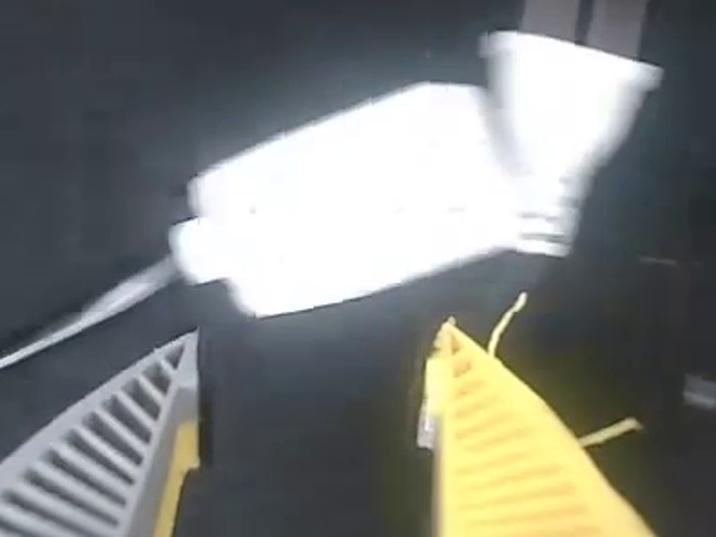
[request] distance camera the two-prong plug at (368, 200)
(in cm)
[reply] 15.3
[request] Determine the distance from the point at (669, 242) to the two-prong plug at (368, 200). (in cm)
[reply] 6.8
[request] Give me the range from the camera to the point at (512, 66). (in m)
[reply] 0.157
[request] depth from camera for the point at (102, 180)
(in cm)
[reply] 16.2
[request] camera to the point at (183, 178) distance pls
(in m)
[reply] 0.164
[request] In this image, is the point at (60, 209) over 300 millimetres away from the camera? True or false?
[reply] False.
